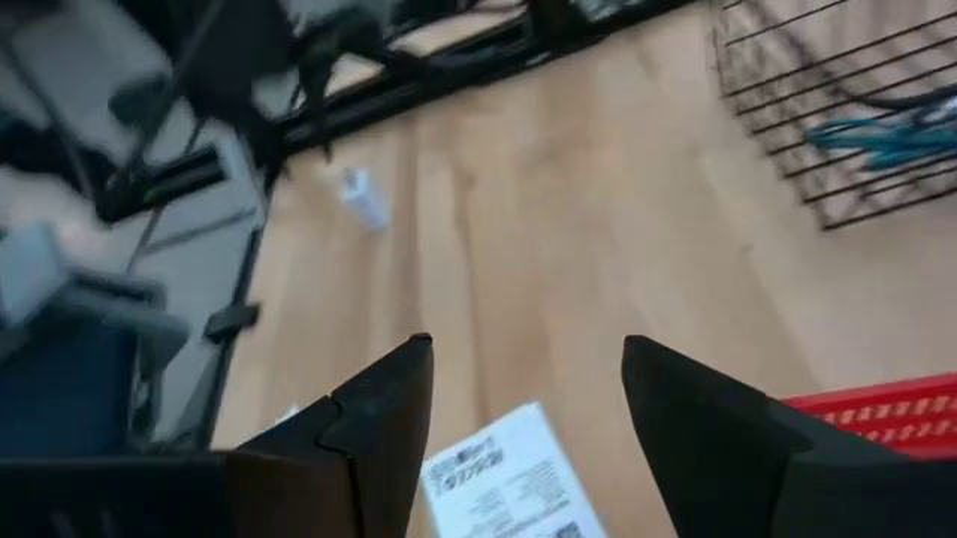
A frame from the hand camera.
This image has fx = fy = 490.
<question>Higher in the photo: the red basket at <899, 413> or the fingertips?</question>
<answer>The fingertips.</answer>
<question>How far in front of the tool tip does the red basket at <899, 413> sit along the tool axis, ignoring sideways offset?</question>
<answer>Approx. 0.079 metres.</answer>
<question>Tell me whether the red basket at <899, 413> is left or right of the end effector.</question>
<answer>Right.</answer>
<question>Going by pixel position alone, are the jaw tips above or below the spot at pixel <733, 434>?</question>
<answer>Above.</answer>
